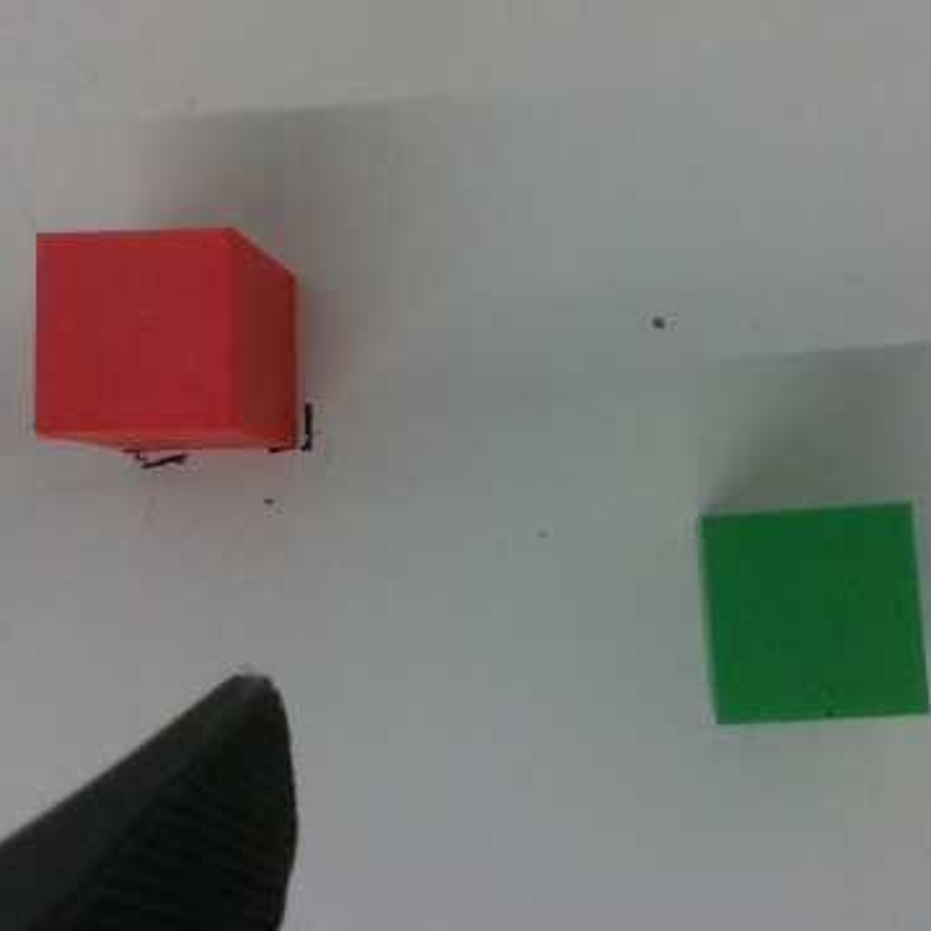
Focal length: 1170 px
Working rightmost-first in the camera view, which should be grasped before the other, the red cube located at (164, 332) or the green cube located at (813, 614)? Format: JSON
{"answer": "the green cube"}
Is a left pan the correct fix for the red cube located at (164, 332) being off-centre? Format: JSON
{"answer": "yes"}
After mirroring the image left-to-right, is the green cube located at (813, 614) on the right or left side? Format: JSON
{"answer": "left"}
